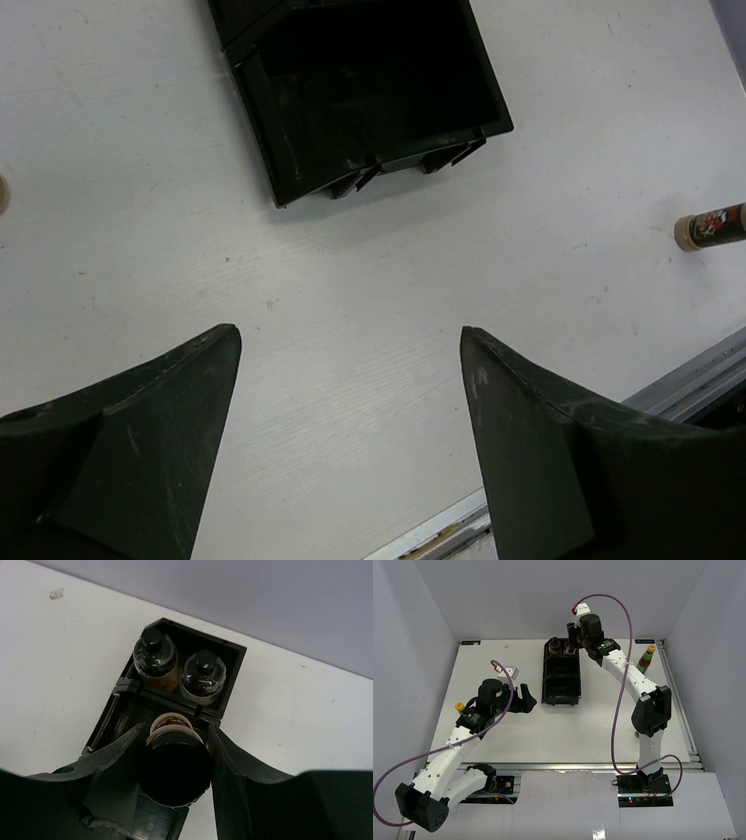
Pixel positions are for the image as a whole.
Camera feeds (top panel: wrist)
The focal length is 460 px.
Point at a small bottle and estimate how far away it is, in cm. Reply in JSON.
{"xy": [710, 225], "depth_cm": 46.2}
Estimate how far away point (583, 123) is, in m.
0.472
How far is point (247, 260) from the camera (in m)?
0.340
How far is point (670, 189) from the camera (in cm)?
50.2
